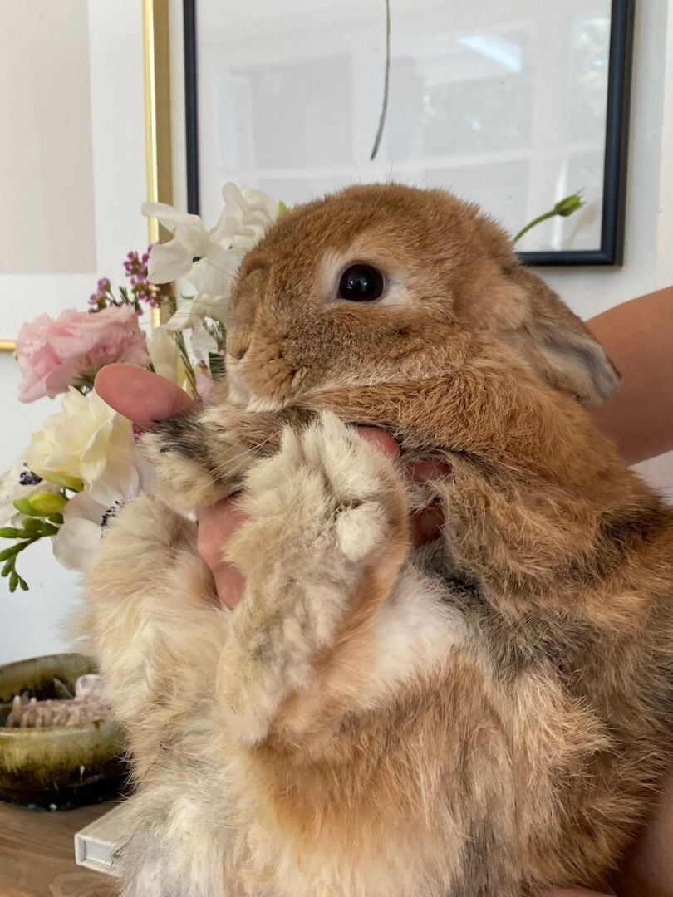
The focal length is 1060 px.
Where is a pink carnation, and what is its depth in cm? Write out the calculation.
Position in the image: (76, 348)
Edges: (19, 367), (138, 327)
Apparent size = sqrt((138 - 19)^2 + (367 - 327)^2) = 126 px
True size ≈ 5.5 cm
Depth = focal length * true size / apparent size = 1060 * 5.5 / 126 = 46.3 cm
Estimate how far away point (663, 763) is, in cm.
35.1
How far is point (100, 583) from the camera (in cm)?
39.7
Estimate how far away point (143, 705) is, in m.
0.369
